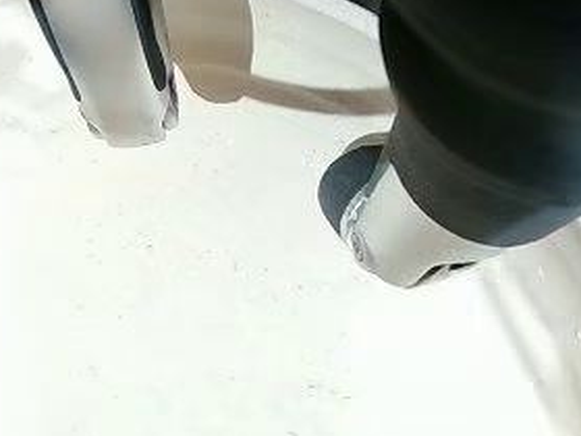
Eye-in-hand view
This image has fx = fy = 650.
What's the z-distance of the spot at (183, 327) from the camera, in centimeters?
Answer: about 18.1 cm
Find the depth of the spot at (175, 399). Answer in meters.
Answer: about 0.182 m
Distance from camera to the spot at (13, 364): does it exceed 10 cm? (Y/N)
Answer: Y
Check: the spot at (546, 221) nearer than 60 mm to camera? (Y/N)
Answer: N
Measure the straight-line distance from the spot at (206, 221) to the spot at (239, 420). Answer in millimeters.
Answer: about 55 mm
